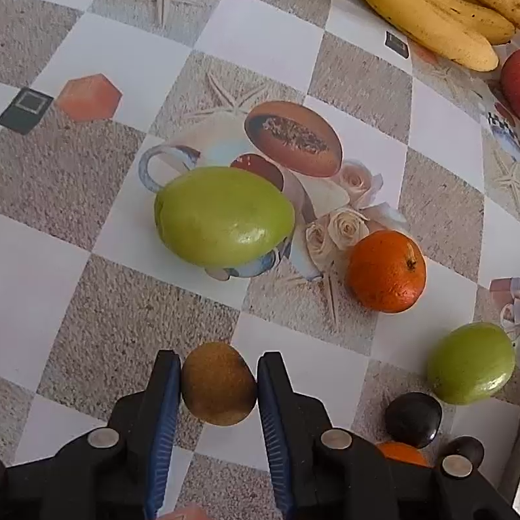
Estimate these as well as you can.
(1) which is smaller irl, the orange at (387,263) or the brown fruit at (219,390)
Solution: The brown fruit.
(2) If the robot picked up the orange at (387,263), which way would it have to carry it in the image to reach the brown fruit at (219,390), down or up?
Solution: Down.
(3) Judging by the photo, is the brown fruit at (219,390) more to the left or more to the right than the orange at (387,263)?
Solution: Left.
